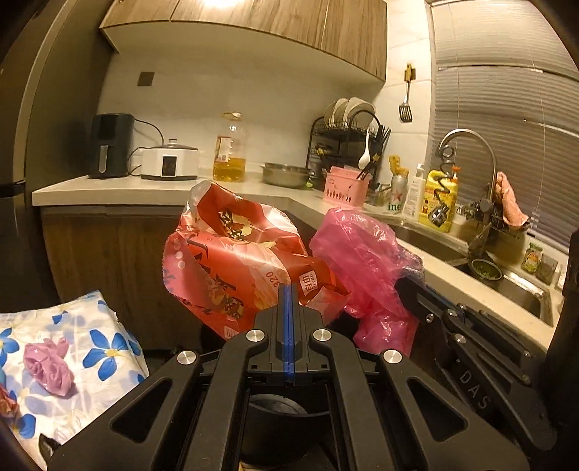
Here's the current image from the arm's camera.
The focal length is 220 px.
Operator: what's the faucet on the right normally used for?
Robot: it's used to run water into the sink for washing things.
Operator: Depth reading at the crumpled red plastic snack bag at <239, 261>? I need it in meters. Tell me briefly.
Robot: Depth: 0.129 metres.
Operator: The point at <289, 278> is how far from the camera? I need it in meters. Tell me briefly.
Robot: Somewhere near 0.127 metres.
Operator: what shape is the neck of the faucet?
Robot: a curved arch
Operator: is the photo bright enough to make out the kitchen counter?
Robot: yes, the counter is well lit and easy to see.
